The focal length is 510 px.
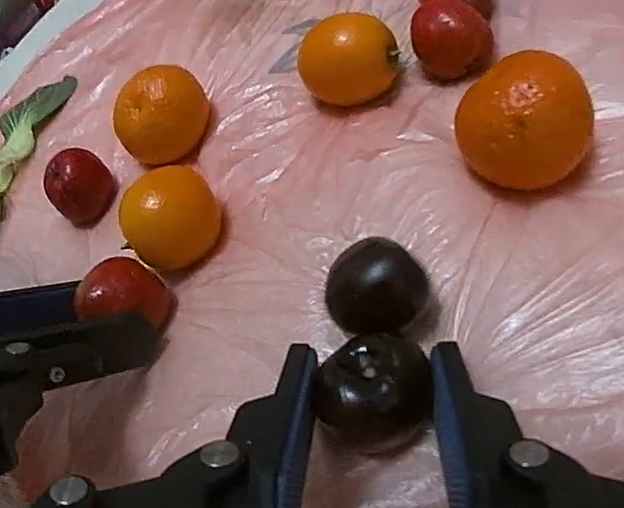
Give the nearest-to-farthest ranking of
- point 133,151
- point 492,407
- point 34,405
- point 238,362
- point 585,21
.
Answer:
point 492,407 → point 34,405 → point 238,362 → point 585,21 → point 133,151

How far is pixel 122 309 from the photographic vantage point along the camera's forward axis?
0.520 feet

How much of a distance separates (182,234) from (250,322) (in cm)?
4.1

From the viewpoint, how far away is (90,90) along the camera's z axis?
0.28 meters

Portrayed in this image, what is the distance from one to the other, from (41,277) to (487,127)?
19.4 cm

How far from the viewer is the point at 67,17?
45.3 cm

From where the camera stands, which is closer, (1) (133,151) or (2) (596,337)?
(2) (596,337)

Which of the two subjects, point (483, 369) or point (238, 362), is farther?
point (238, 362)

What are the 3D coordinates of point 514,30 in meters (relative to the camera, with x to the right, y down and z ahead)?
(0.082, -0.092, 0.183)

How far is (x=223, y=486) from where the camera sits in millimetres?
76

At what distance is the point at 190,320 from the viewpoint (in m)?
0.16

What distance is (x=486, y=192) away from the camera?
147 mm

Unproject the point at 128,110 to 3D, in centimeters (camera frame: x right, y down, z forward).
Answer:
(-8.2, -6.1, 20.6)

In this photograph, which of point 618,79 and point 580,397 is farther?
point 618,79

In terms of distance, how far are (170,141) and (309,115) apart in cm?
6.1

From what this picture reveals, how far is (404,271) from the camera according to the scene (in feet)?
0.40

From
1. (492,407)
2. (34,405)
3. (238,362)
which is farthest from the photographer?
(238,362)

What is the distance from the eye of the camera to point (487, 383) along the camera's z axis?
11.3cm

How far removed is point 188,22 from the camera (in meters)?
0.28

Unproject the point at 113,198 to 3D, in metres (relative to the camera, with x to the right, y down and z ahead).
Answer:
(-0.091, -0.024, 0.219)

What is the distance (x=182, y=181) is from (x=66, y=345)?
71 mm

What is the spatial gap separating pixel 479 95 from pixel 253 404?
10.5 cm

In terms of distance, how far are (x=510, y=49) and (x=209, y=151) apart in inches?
5.20
